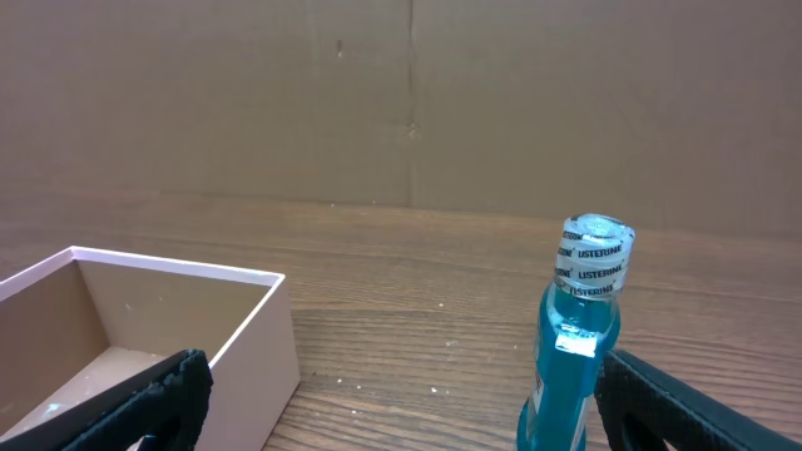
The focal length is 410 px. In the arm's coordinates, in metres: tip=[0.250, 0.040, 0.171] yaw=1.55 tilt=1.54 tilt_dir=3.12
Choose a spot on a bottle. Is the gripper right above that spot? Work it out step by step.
Bottle: at (578, 317)
Spot straight below the gripper: below the picture
Error right in the picture ≈ 0.087 m
Error up in the picture ≈ 0.087 m
Picture right, in the arm's axes = (cos(yaw), sin(yaw)) = (cos(1.55), sin(1.55)) = (0.021, 1.000)
Picture up, in the arm's axes = (-sin(yaw), cos(yaw)) = (-1.000, 0.021)
Move = error right × picture right + error up × picture up = 0.087 × (0.021, 1.000) + 0.087 × (-1.000, 0.021) = (-0.085, 0.089) m
New position = tip + move = (0.250, 0.040) + (-0.085, 0.089) = (0.165, 0.129) m
Length of the move = √((-0.085)² + 0.089²) = 0.123 m
Lined up (within 0.02 m)? 0.123 ≥ 0.02, so no
